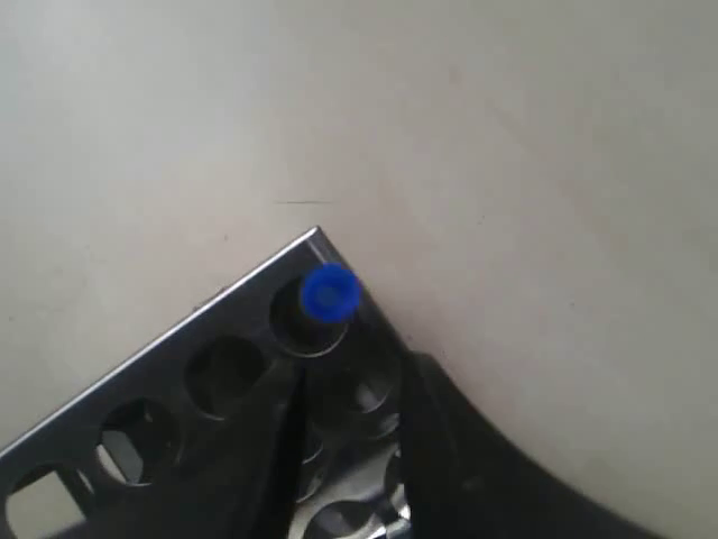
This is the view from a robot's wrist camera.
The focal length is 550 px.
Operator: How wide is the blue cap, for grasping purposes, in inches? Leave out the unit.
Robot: 0.6
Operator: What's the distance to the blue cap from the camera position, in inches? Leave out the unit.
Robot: 5.3
